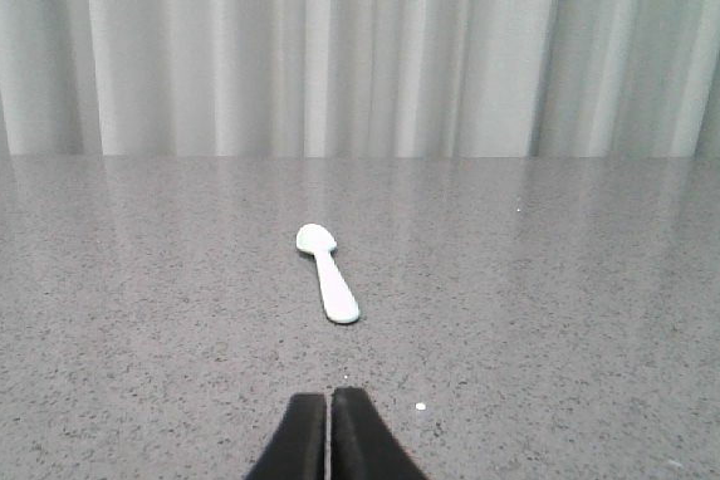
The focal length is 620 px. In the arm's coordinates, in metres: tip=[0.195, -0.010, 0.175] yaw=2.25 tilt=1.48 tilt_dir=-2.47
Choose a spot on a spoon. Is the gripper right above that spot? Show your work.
Spoon: at (329, 273)
Where the gripper would land: below the image
Gap right in the image ≈ 0.014 m
Gap up in the image ≈ 0.312 m
Image right, in the arm's axes = (cos(yaw), sin(yaw)) = (cos(2.25), sin(2.25)) = (-0.628, 0.778)
Image up, in the arm's axes = (-sin(yaw), cos(yaw)) = (-0.778, -0.628)
Move = gap right * image right + gap up * image up = 0.014 * (-0.628, 0.778) + 0.312 * (-0.778, -0.628) = (-0.252, -0.185) m
New position = tip + move = (0.195, -0.010) + (-0.252, -0.185) = (-0.057, -0.195) m
Length of the move = sqrt((-0.252)^2 + (-0.185)^2) = 0.313 m
Lined up (within 0.02 m)? 0.313 >= 0.02, so no
